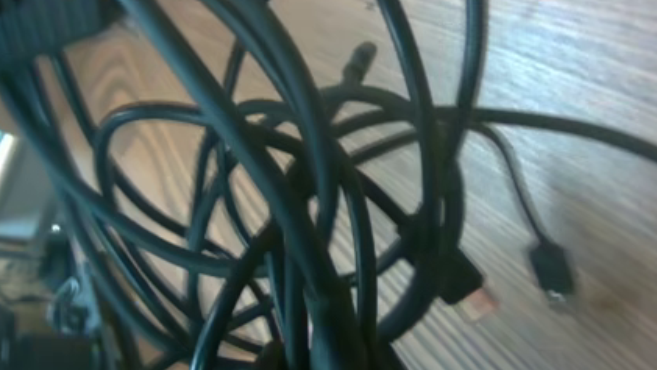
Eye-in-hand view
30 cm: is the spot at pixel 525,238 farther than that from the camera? no
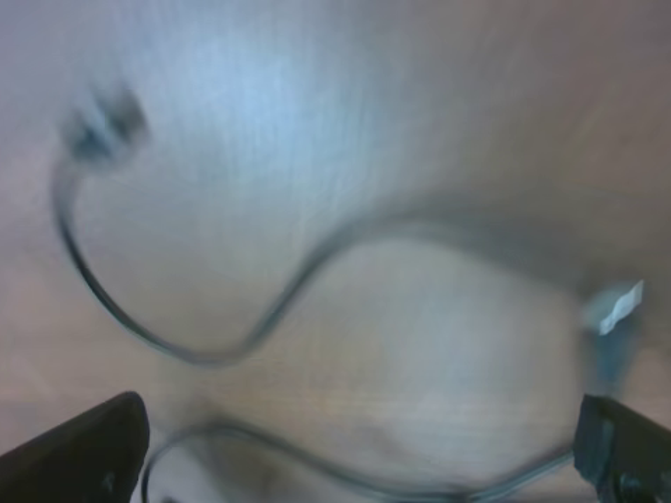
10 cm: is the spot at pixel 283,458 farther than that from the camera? yes
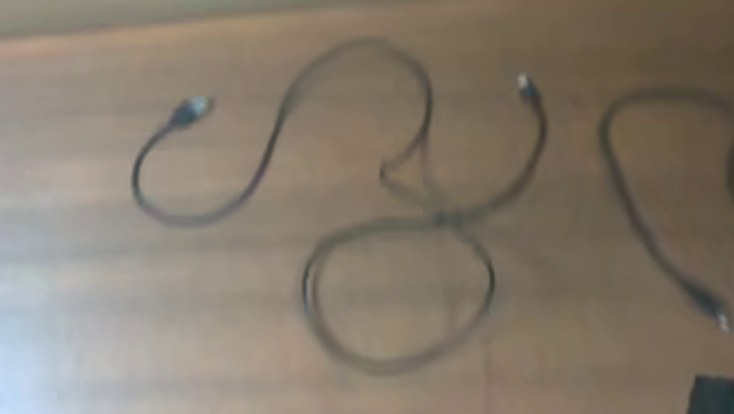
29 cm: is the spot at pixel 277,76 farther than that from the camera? yes
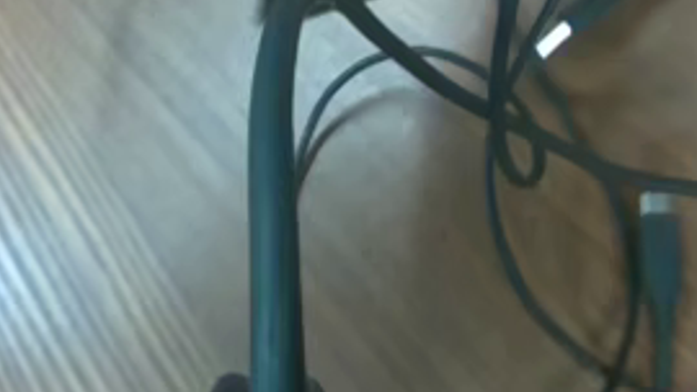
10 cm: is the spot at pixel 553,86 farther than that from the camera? yes
